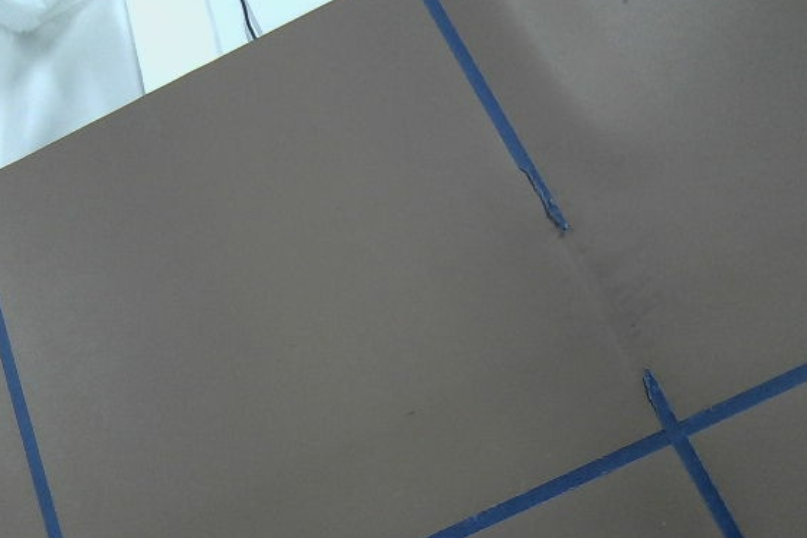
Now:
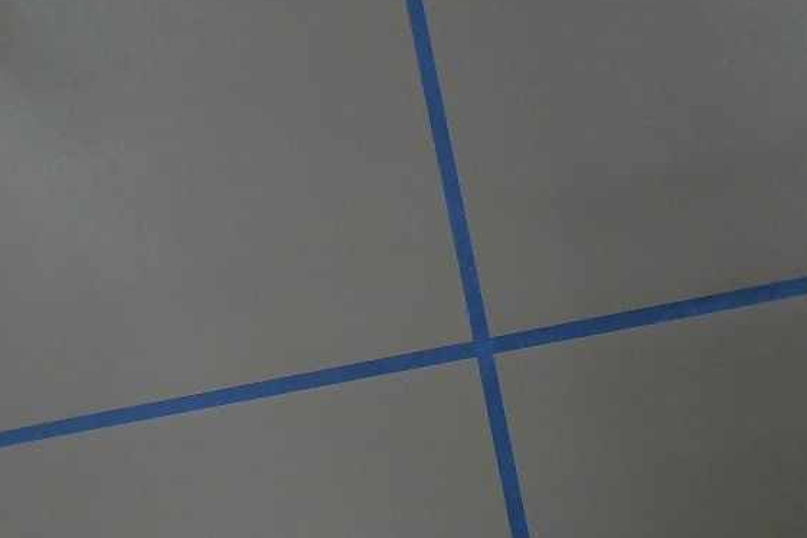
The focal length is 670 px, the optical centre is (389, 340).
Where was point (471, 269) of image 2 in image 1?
out of view
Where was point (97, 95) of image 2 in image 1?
out of view
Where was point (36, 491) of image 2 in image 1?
out of view
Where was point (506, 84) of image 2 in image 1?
[92, 450]
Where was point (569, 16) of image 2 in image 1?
[134, 384]
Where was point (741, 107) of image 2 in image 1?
[275, 433]
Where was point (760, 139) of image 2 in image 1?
[293, 457]
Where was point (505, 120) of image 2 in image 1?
[94, 481]
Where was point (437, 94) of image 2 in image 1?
[39, 469]
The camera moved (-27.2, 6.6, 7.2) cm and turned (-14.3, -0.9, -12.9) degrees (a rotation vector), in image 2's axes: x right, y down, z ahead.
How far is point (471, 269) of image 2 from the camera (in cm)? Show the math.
In image 1: out of view, so can't triangulate
Depth by eye ~ 40.5 cm
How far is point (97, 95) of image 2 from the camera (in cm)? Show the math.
In image 1: out of view, so can't triangulate
Depth by eye ~ 44.4 cm
